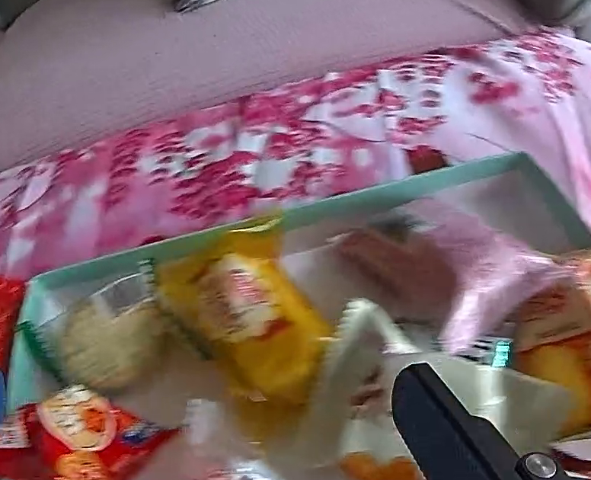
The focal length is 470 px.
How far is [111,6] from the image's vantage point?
0.521 meters

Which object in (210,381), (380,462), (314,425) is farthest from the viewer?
(210,381)

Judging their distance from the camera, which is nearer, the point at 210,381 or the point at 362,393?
the point at 362,393

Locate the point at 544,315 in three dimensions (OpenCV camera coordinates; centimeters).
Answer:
(11.1, 3.2, 18.3)

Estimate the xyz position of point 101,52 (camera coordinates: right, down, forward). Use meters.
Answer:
(-0.198, -0.200, 0.436)

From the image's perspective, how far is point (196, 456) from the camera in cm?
14.2

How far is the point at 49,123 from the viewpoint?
386 mm

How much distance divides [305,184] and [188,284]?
0.388ft

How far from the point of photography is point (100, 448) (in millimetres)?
160

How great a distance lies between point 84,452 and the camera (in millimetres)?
150

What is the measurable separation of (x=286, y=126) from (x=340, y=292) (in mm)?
147

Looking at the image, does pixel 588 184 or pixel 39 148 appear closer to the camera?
pixel 588 184

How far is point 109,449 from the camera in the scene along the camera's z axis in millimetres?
163

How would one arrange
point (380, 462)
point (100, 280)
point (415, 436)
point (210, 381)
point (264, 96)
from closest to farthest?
1. point (415, 436)
2. point (380, 462)
3. point (210, 381)
4. point (100, 280)
5. point (264, 96)

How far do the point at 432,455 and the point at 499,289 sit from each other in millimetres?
99

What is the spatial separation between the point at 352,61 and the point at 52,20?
0.465m

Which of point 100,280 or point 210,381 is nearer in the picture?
point 210,381

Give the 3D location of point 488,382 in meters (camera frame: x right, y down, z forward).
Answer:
(0.068, 0.047, 0.146)

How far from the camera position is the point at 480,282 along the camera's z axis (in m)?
0.171

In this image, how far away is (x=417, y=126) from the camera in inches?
12.69

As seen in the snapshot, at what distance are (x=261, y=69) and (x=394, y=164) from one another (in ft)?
0.533

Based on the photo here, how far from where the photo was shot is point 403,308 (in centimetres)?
22.0

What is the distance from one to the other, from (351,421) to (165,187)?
0.213 meters
